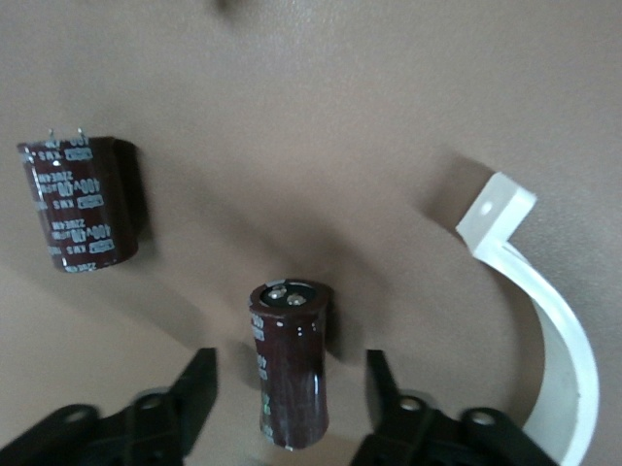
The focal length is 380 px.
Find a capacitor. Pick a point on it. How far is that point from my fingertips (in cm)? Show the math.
Where the fingertips would meet: pixel (290, 379), depth ~ 16.4 cm
Capacitor: pixel (288, 308), depth ~ 13.6 cm
Ahead = object depth - fingertip depth = 13.6 - 16.4 = -2.8 cm
Right of the fingertips ~ 0.1 cm
Down from the fingertips ~ -3.7 cm
Total distance = sqrt(ahead**2 + right**2 + down**2) = sqrt((-2.8)**2 + 0.1**2 + (-3.7)**2) = 4.6 cm
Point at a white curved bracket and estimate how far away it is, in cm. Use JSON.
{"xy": [560, 424], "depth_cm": 14.6}
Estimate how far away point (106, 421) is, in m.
0.113
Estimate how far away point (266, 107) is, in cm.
13.6
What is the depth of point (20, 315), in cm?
17.7
